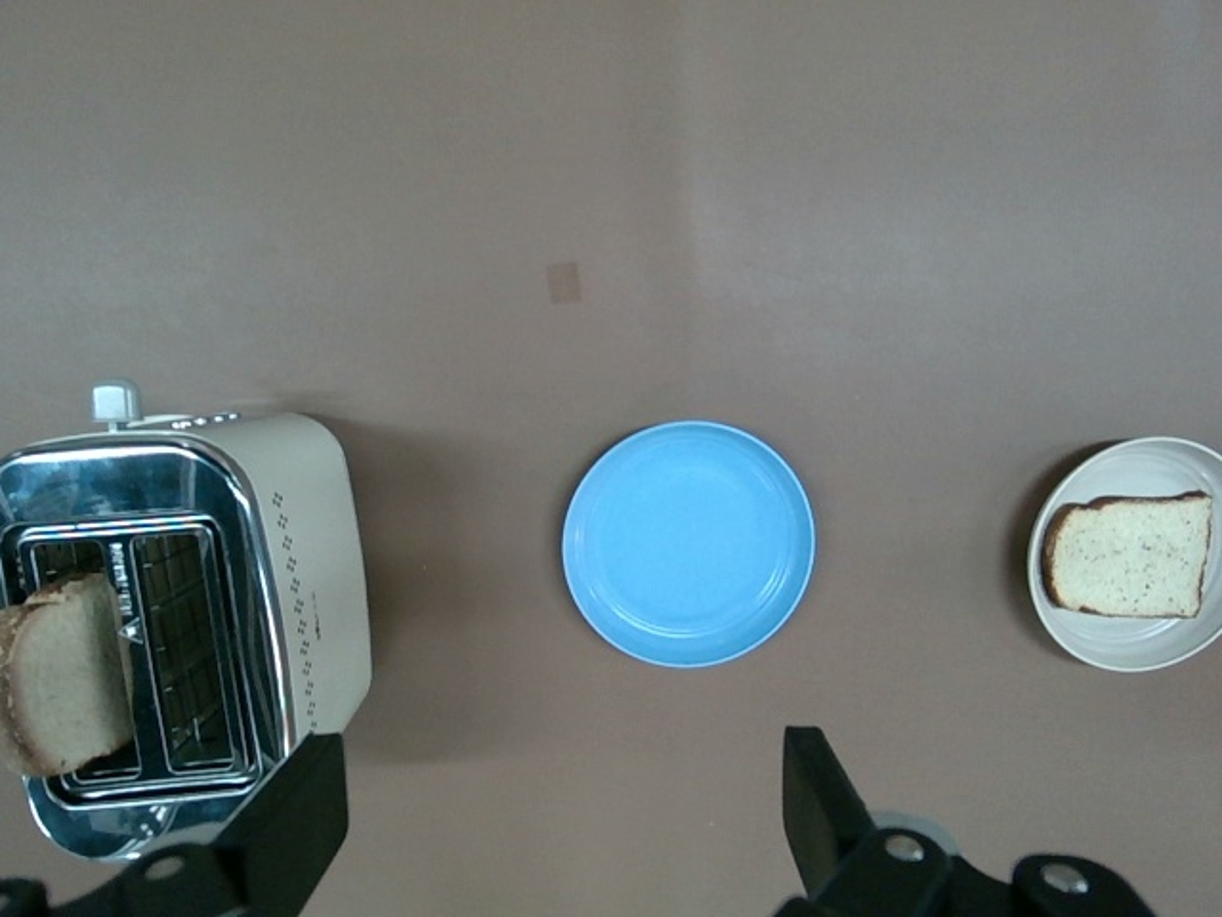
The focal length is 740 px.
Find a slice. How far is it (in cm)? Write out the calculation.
Location: (1121, 554)
Edge pixels: (1127, 497), (1127, 616)
Span in the image = 616 - 497 = 119 px
Actual span ≈ 10.0 cm
Depth = focal length × actual span / span in the image = 740 × 10.0 / 119 = 62.2 cm
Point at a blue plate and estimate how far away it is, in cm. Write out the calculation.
Location: (690, 526)
Edge pixels: (564, 543), (814, 543)
Span in the image = 814 - 564 = 250 px
Actual span ≈ 19.8 cm
Depth = focal length × actual span / span in the image = 740 × 19.8 / 250 = 58.6 cm
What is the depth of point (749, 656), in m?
0.620
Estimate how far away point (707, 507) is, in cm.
59.0
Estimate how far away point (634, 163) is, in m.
0.556
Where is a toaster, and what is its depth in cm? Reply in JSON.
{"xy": [214, 520], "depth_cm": 39.9}
